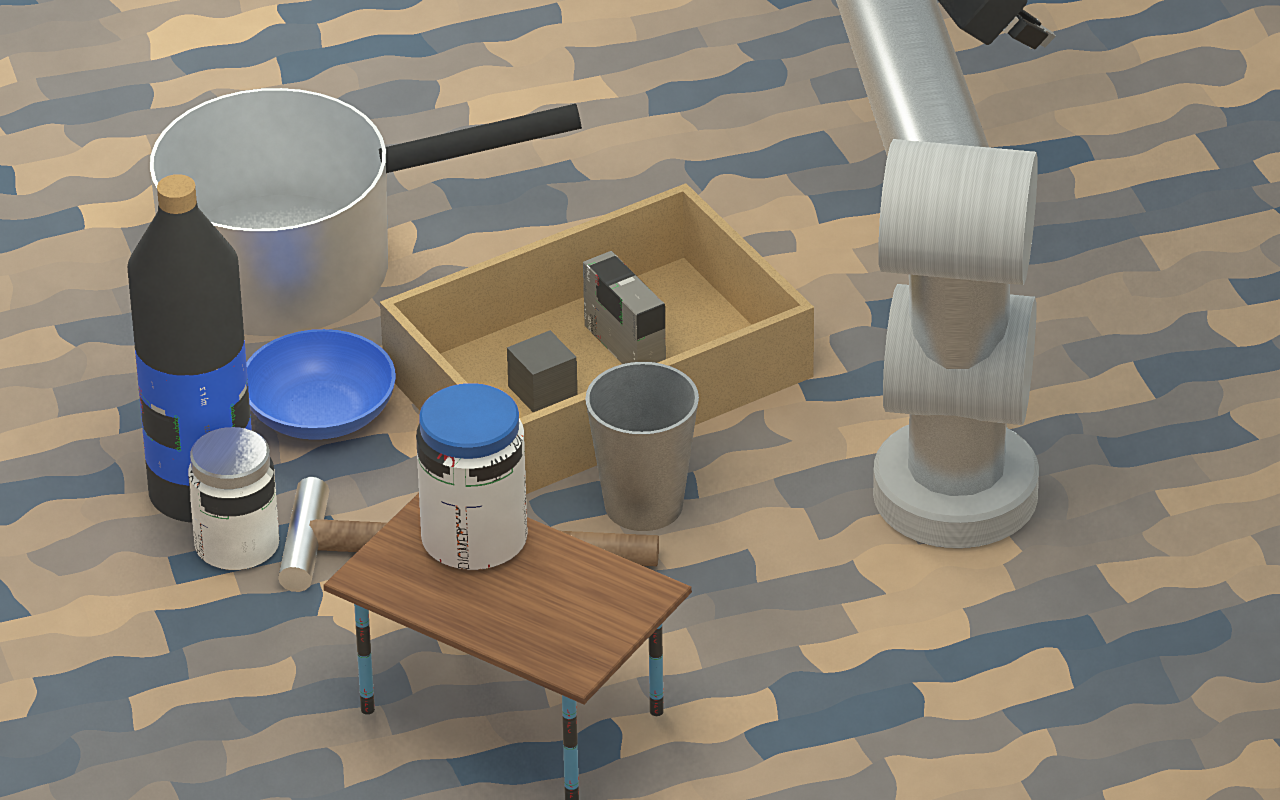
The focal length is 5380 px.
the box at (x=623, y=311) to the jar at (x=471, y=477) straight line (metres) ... 0.45
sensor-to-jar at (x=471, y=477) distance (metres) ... 4.05
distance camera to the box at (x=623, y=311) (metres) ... 4.47
